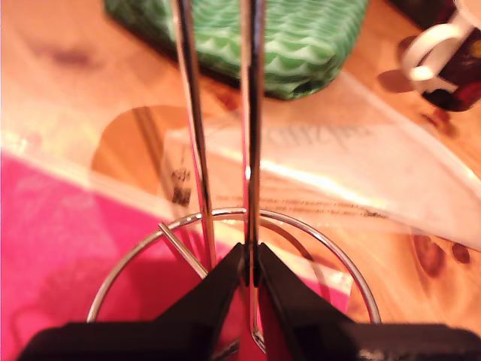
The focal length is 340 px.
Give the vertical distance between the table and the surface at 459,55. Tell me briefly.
Its height is 53mm.
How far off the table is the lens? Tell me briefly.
It's 216mm up.
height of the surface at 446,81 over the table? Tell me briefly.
Its height is 27mm.
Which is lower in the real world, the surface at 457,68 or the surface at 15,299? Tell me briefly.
It's the surface at 15,299.
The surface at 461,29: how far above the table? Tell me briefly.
Its height is 70mm.
